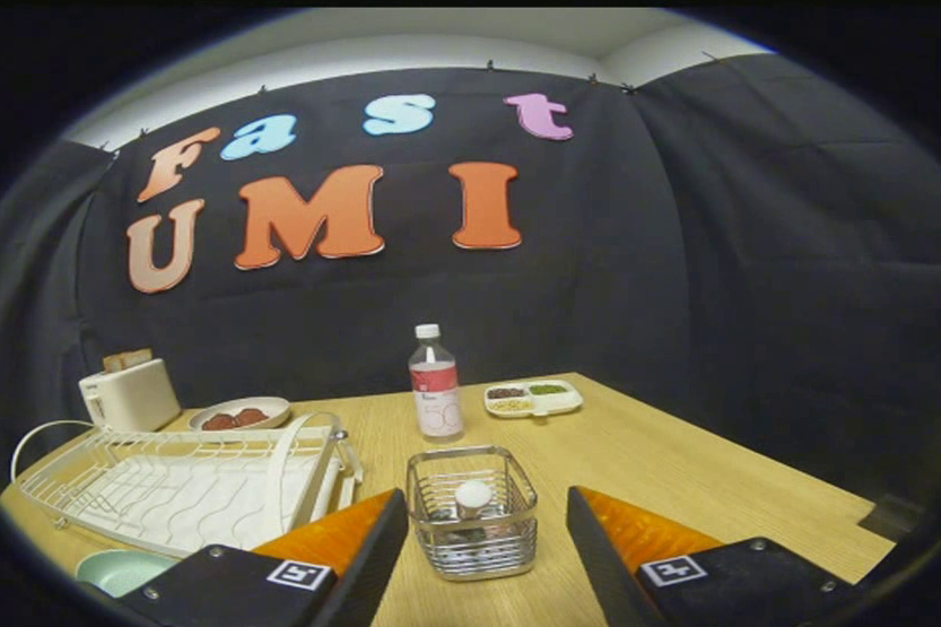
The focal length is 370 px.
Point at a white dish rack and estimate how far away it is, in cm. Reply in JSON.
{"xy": [176, 493], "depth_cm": 31.9}
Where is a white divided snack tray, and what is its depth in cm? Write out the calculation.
Location: (552, 402)
Opposite edges: (483, 401), (580, 395)
Apparent size = √((580 - 483)² + (401 - 395)²) = 97 px
Physical size ≈ 16.1 cm
Distance from the camera = focal length · physical size / apparent size = 370 · 16.1 / 97 = 61.4 cm
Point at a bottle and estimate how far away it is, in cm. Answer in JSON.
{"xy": [433, 363], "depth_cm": 46.5}
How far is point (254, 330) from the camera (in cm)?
69.8
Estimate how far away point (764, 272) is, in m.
0.62
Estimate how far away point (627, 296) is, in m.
0.82
